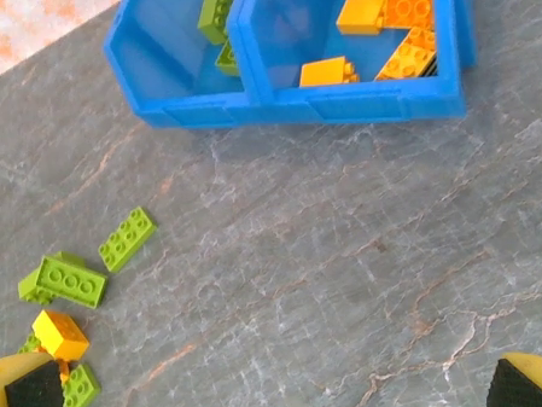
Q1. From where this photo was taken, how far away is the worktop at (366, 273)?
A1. 347 millimeters

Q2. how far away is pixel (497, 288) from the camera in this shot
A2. 301 millimeters

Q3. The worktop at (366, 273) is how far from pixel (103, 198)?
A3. 316 millimeters

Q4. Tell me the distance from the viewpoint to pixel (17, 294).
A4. 533 millimeters

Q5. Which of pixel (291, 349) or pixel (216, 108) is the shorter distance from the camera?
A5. Pixel (291, 349)

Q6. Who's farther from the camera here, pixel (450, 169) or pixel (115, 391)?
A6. Pixel (115, 391)

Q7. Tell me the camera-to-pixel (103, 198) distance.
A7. 523 millimeters

